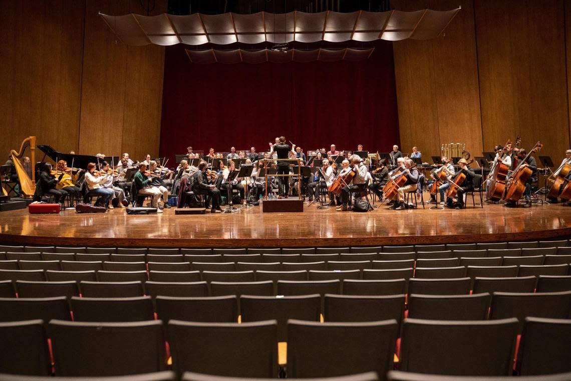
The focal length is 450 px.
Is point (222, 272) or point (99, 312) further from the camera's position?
point (222, 272)

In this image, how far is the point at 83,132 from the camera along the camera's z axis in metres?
14.0

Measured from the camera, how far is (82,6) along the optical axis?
13.9 meters

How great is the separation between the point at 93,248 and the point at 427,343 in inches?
199

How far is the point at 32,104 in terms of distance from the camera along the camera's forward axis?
40.4 ft

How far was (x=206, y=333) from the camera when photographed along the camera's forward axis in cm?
183

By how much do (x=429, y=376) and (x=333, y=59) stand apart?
1668 cm

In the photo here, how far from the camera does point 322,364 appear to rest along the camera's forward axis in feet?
6.16

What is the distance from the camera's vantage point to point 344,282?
307 cm

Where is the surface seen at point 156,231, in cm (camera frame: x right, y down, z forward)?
(-192, 61, 669)

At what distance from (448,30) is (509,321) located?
14.3 metres

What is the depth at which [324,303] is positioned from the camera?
250cm

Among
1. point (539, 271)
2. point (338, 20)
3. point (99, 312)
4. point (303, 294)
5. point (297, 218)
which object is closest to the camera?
point (99, 312)

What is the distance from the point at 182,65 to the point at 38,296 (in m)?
16.8

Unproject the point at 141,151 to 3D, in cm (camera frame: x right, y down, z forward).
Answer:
(-530, -143, 1656)

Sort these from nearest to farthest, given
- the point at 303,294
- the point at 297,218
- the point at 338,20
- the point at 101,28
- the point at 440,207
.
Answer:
the point at 303,294, the point at 297,218, the point at 440,207, the point at 338,20, the point at 101,28

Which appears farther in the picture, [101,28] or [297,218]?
[101,28]

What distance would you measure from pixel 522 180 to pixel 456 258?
5.51 meters

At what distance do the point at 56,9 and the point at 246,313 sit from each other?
44.6 feet

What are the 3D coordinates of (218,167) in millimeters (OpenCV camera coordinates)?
(-1699, -575, 11344)

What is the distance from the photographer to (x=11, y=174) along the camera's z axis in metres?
11.5

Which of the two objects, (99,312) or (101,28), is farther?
(101,28)

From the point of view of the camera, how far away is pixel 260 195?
12.1 meters
